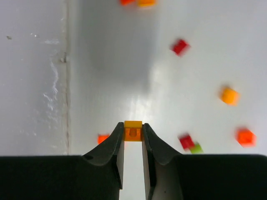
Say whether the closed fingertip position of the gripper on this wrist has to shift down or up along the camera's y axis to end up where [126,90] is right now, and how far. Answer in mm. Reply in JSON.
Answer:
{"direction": "up", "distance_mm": 36}

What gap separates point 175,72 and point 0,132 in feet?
0.760

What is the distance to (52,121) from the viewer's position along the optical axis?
0.206 m

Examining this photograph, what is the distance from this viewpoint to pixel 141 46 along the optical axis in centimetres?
17.9

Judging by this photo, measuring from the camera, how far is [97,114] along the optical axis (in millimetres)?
208

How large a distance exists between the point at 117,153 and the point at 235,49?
7.10 inches

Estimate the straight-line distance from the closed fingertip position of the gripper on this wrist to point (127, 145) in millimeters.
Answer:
89

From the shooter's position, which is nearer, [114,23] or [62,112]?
[114,23]

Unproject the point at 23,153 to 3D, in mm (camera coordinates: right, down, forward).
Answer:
(-154, 71, 222)

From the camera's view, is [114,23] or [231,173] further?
[114,23]

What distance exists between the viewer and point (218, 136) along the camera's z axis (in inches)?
8.98

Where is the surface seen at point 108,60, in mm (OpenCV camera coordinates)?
(-31, -46, 183)

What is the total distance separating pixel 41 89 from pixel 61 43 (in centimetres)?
5.9

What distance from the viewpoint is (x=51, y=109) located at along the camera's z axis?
0.652 feet

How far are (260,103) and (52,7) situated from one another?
0.871ft

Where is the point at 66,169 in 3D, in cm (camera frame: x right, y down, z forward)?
(-1.4, 1.3, 3.3)

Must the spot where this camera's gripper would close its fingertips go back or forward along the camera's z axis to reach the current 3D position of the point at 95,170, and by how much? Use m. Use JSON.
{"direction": "back", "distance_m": 0.104}

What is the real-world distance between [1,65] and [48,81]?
0.049m

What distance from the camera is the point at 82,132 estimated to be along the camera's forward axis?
21.7 centimetres

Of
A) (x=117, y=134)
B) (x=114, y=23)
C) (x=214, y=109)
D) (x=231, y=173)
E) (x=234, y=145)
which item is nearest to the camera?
(x=231, y=173)

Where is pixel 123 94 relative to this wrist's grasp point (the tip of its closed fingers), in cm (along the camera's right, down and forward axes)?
(-1.3, -3.0, 5.1)

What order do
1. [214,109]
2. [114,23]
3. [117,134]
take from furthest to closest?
[214,109]
[114,23]
[117,134]

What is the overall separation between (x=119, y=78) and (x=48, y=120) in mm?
105

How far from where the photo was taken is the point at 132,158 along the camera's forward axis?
237 millimetres

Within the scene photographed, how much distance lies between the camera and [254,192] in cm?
3.0

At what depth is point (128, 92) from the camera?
0.199 m

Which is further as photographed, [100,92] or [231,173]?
[100,92]
